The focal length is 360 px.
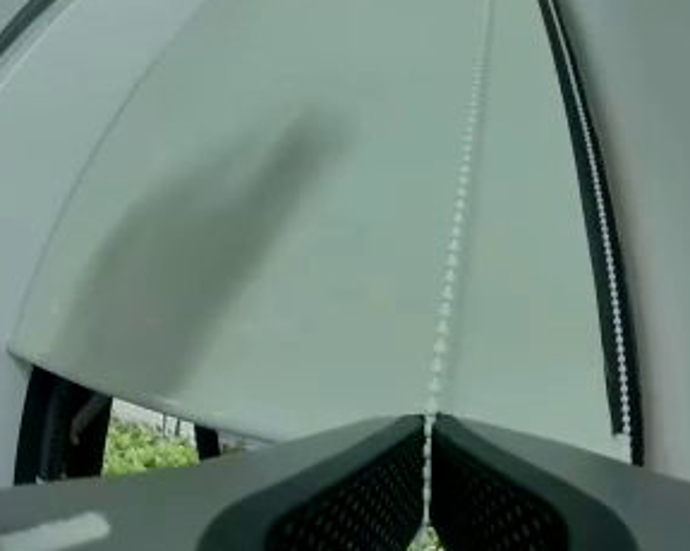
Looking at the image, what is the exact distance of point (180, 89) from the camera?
0.529 meters

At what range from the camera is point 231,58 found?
20.01 inches

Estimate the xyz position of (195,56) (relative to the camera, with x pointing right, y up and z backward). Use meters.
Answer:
(-0.277, 0.371, -0.573)

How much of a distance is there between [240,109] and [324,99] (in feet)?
0.397

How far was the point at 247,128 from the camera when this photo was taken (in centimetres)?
40.5

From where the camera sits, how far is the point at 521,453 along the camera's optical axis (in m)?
0.076

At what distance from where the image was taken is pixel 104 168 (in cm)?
52.4

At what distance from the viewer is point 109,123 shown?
0.606 meters

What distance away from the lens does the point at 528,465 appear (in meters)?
0.071

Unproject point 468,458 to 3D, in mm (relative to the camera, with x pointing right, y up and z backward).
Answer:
(29, -47, -83)

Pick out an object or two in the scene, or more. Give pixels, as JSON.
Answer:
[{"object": "bead chain", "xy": [463, 168]}]

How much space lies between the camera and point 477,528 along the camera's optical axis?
7.6cm
